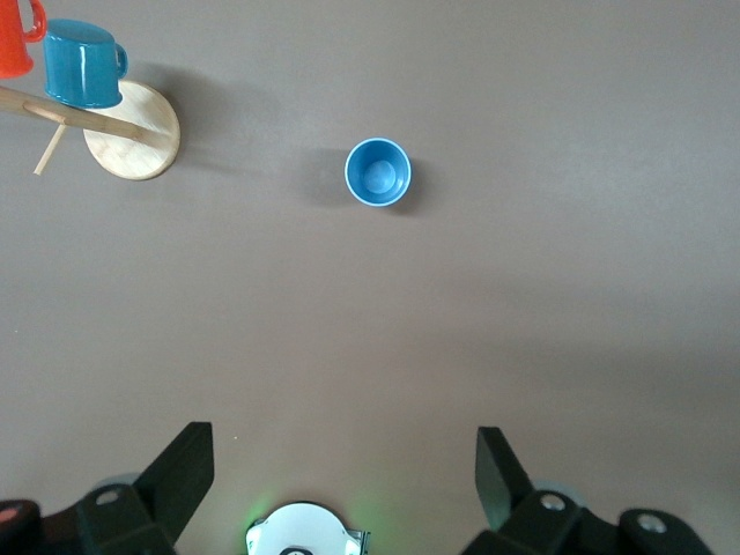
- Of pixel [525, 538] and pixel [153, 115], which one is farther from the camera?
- pixel [153, 115]
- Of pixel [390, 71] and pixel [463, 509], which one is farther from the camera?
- pixel [463, 509]
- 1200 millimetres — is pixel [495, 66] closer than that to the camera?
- yes
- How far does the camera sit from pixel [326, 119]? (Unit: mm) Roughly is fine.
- 617 millimetres
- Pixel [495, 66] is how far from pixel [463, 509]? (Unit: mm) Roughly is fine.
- 677 millimetres
